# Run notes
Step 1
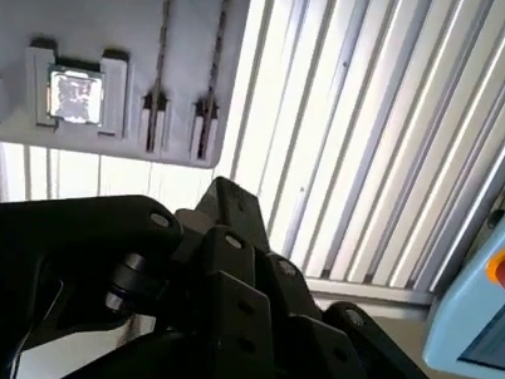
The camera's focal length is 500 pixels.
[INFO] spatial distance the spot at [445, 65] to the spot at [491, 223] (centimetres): 13.7
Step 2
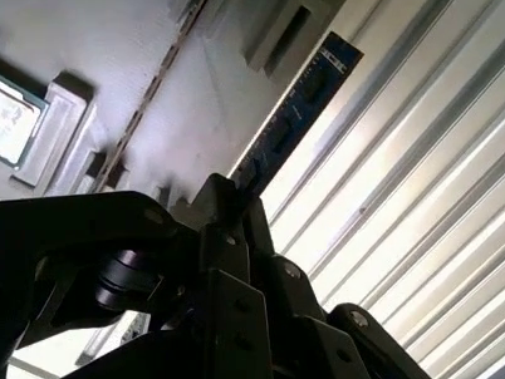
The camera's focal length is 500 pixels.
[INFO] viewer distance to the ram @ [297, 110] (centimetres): 13.8
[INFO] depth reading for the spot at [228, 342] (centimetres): 7.9
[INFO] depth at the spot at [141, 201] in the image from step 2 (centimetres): 11.3
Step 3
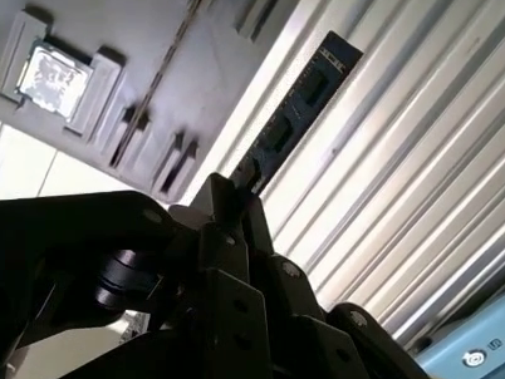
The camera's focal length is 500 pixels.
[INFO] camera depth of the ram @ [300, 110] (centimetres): 13.9
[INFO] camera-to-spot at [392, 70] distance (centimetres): 32.1
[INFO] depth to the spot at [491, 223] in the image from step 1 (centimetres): 41.4
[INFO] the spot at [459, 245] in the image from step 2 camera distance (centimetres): 27.5
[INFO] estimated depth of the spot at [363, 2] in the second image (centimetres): 22.0
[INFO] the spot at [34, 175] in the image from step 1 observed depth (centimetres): 37.0
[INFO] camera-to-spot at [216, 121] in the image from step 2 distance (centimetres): 23.1
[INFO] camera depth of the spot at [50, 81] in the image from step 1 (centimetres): 32.2
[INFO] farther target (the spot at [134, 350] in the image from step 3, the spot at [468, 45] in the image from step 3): spot at [468, 45] in the image from step 3
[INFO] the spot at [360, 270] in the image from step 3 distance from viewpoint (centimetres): 38.3
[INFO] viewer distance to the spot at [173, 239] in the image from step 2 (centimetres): 11.4
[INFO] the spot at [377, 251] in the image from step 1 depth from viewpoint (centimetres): 43.8
